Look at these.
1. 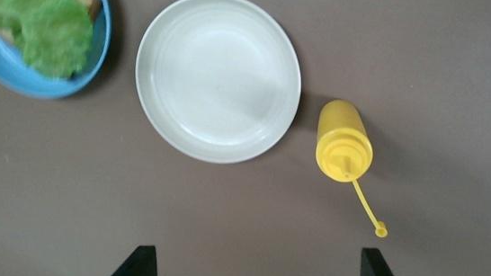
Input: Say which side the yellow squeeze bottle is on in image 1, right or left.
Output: right
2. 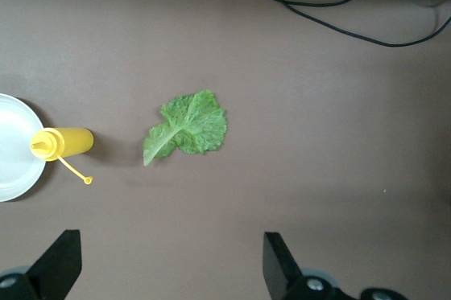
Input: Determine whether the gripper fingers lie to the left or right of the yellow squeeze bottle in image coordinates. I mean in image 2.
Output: right
